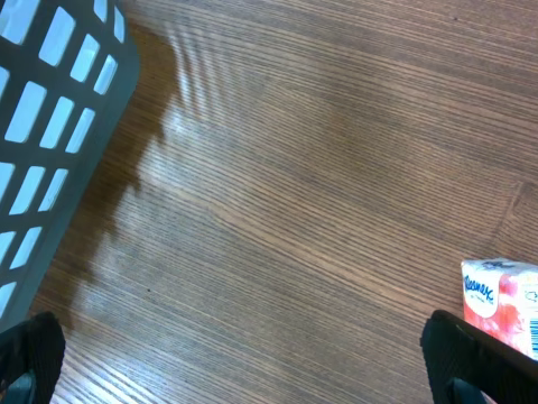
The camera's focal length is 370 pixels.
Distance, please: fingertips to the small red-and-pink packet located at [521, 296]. Roughly 14.3 cm.
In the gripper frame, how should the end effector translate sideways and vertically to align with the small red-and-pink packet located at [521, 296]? Right 12.5 cm / down 3.7 cm.
